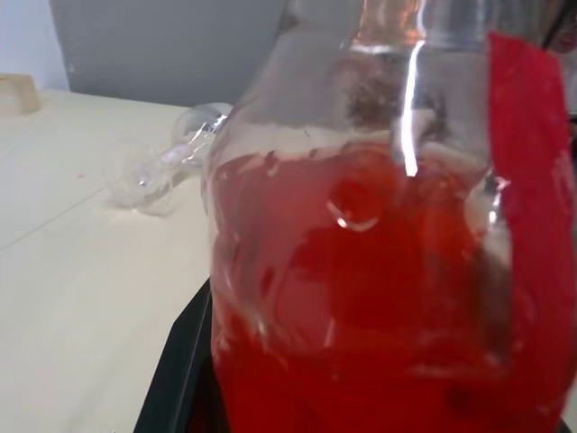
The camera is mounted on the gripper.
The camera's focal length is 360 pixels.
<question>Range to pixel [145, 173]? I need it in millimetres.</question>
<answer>321</answer>
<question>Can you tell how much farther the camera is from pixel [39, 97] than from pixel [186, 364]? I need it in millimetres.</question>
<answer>584</answer>
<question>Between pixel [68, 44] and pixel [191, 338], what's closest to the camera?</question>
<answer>pixel [191, 338]</answer>
